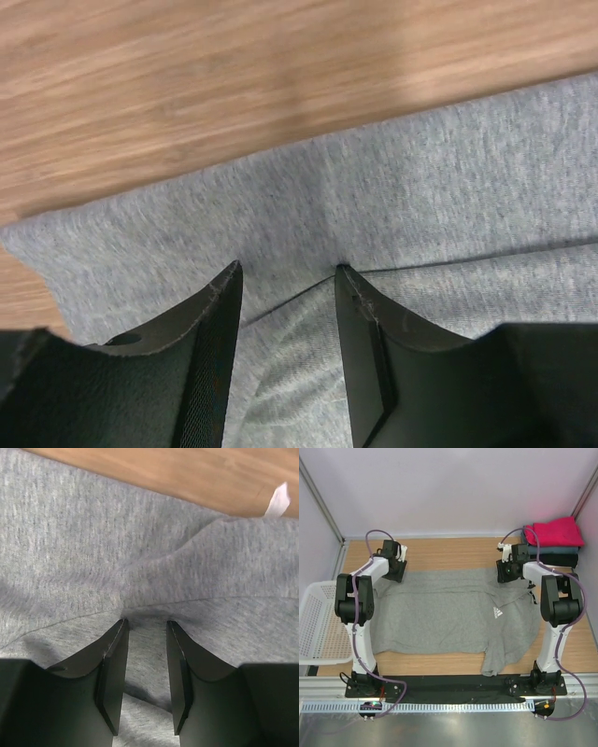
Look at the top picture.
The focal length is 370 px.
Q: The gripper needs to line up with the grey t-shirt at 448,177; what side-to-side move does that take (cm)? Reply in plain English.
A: I need to move sideways to line up with the grey t-shirt at 448,177, and the move is 5.7 cm to the right.
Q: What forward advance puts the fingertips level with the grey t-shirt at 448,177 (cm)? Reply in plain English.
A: Counting only the direction the gripper points, the grey t-shirt at 448,177 is ahead of the jaw tips by 1.6 cm.
